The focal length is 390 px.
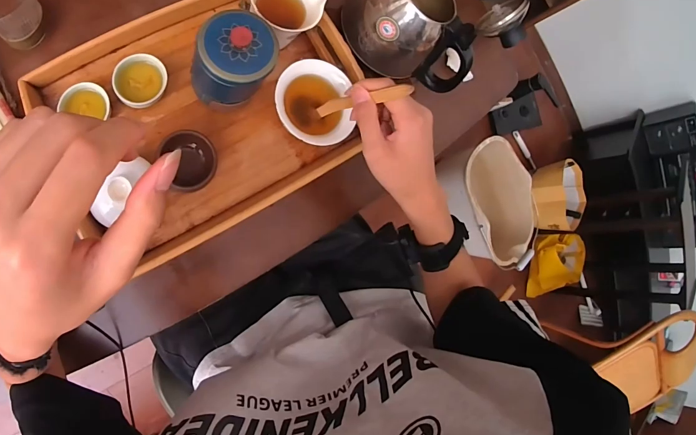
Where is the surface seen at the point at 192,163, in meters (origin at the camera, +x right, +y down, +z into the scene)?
(-0.159, -0.054, 0.367)

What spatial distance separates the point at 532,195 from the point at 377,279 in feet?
2.75

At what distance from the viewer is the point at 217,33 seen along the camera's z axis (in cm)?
29.7

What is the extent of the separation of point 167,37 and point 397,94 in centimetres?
26.7

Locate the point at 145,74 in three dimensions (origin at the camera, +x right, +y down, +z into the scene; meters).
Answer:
(-0.212, -0.153, 0.347)

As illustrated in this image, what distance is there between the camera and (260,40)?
1.029ft

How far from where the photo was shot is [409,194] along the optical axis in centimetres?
36.5

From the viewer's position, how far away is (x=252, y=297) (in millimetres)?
538

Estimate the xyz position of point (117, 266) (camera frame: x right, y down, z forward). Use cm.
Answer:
(-9.5, 2.3, 14.0)

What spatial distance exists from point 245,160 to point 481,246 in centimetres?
85.9

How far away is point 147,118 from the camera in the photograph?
1.183 ft

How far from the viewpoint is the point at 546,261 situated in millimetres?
1403

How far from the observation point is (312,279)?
516 mm

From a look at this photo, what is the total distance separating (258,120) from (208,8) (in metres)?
0.15

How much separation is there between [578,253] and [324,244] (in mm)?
1474

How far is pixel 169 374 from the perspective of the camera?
0.52 m

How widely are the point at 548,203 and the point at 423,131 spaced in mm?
1081

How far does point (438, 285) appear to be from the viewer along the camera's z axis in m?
0.43
